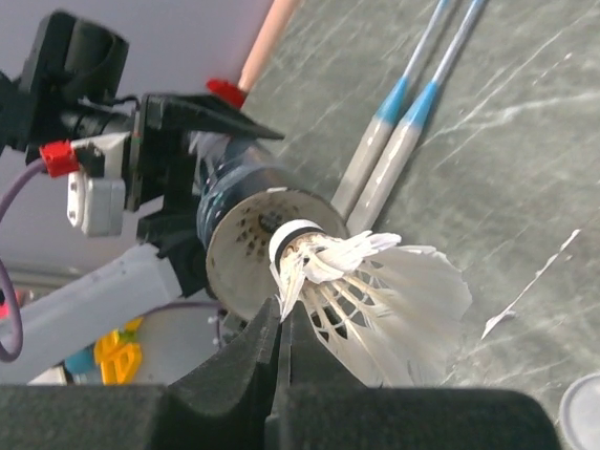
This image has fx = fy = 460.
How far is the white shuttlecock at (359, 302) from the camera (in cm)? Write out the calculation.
Physical span ≈ 7.0 cm
Endpoints: (273, 275), (458, 334)
Span in pixels = √((458 - 273)² + (334 - 275)²) = 194 px
Distance from the camera = focal length · physical span / span in pixels = 460 · 7.0 / 194 = 16.6 cm
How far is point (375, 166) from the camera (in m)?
0.482
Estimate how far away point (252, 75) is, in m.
0.698
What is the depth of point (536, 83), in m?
0.388
